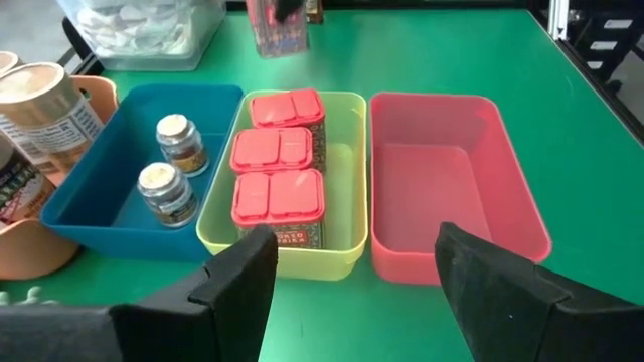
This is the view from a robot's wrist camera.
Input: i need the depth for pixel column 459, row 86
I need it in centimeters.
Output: 46.5 centimeters
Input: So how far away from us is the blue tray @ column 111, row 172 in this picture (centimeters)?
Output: 31.7 centimeters
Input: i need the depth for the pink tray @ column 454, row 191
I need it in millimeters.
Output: 342 millimeters
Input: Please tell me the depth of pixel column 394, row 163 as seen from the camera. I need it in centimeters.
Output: 36.8 centimeters
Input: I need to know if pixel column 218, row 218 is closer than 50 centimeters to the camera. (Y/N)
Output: Y
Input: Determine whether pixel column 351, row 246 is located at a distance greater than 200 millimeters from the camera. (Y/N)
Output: Y
